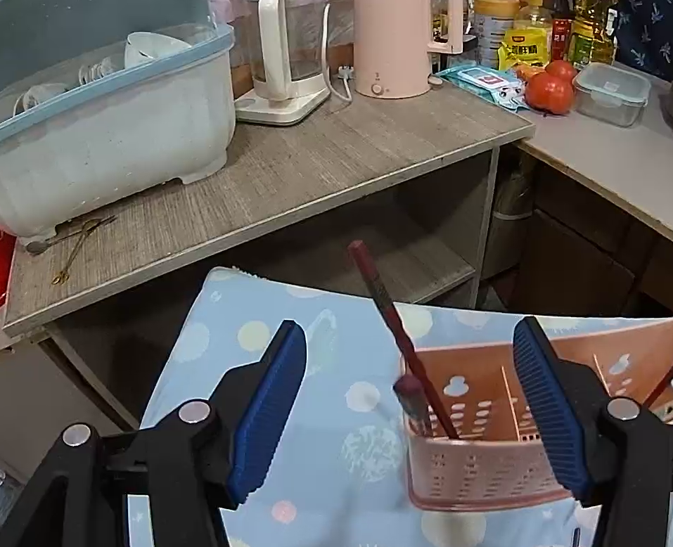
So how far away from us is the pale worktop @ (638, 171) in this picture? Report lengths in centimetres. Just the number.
53.5
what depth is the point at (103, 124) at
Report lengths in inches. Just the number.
16.7
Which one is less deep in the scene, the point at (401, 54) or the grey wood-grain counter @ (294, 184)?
grey wood-grain counter @ (294, 184)
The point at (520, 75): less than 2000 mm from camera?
yes
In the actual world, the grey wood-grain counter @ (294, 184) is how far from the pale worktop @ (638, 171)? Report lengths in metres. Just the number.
0.519
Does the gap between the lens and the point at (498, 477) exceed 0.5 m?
no
